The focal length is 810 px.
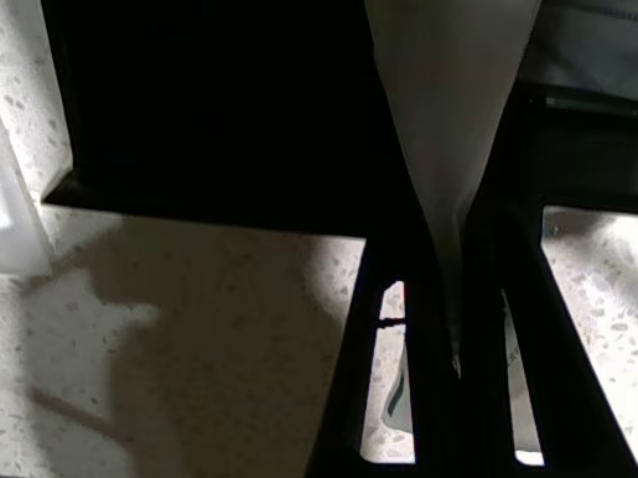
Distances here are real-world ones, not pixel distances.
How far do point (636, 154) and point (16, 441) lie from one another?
22.9 centimetres

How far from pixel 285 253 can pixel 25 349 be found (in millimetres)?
95

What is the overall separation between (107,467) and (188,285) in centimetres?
9.5

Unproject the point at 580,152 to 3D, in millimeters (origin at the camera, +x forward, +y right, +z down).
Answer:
(155, 52, -17)

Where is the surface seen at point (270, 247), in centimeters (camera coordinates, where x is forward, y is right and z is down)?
(21.8, -1.2, 0.2)

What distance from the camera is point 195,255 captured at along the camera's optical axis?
224mm

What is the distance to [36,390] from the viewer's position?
268 millimetres

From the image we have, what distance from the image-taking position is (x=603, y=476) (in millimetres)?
80

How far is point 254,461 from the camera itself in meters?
0.275

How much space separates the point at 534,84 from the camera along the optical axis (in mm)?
163

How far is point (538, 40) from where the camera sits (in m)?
0.158

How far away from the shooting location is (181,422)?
267 millimetres

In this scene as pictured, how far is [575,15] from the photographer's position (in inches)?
6.05

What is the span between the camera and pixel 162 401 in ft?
0.861

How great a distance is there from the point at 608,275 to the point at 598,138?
0.063m

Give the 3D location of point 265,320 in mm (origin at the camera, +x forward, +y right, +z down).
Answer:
(235, -15, 23)
